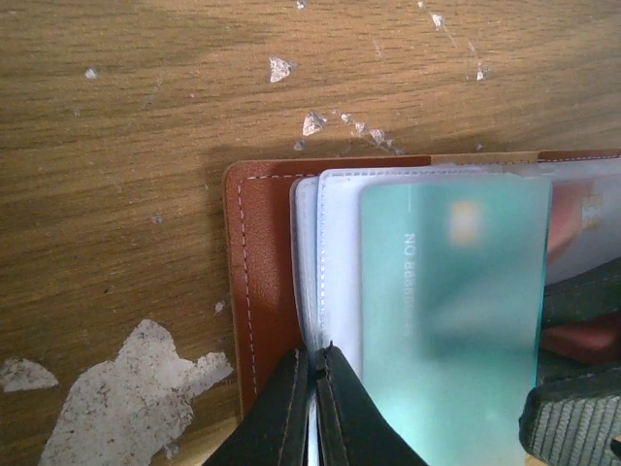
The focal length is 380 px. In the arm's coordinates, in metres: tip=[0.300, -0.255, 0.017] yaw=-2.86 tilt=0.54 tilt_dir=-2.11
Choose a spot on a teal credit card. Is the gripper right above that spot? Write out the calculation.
Teal credit card: pixel (453, 249)
Where the gripper would land: (312, 373)
Gap right in the image ≈ 0.037 m
Gap up in the image ≈ 0.030 m
Image right, in the arm's axes = (cos(yaw), sin(yaw)) = (cos(-2.86), sin(-2.86)) = (-0.961, -0.278)
Image up, in the arm's axes = (-sin(yaw), cos(yaw)) = (0.278, -0.961)
Move = gap right × image right + gap up × image up = 0.037 × (-0.961, -0.278) + 0.030 × (0.278, -0.961) = (-0.027, -0.039) m
Target = tip + move = (0.300, -0.255) + (-0.027, -0.039) = (0.273, -0.294) m
Length of the move = √((-0.027)² + (-0.039)²) = 0.047 m
Lined up (within 0.02 m)? 0.047 ≥ 0.02, so no
